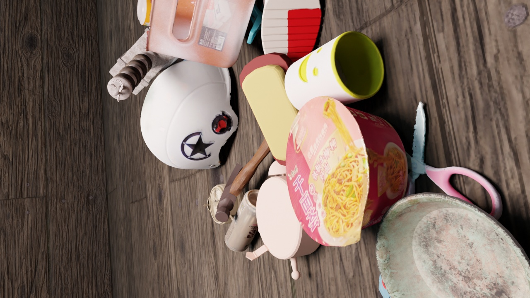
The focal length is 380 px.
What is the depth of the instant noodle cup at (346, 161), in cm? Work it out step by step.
Edges: (332, 98), (332, 246)
Real span parallel to the image plane ≈ 18.4 cm
Apparent span = 246 - 98 = 148 px
Distance = focal length · real span / apparent span = 380 · 18.4 / 148 = 47.2 cm
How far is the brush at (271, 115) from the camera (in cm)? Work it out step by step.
Edges: (268, 53), (281, 164)
Real span parallel to the image plane ≈ 16.5 cm
Apparent span = √((281 - 268)² + (164 - 53)²) = 112 px
Distance = focal length · real span / apparent span = 380 · 16.5 / 112 = 56.0 cm
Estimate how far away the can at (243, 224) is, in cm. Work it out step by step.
Edges: (258, 189), (230, 249)
Real span parallel to the image plane ≈ 12.7 cm
Apparent span = √((258 - 230)² + (249 - 189)²) = 66 px
Distance = focal length · real span / apparent span = 380 · 12.7 / 66 = 73.1 cm
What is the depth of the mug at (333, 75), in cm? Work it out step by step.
Edges: (285, 73), (384, 73)
Real span parallel to the image plane ≈ 12.8 cm
Apparent span = 384 - 285 = 99 px
Distance = focal length · real span / apparent span = 380 · 12.8 / 99 = 49.1 cm
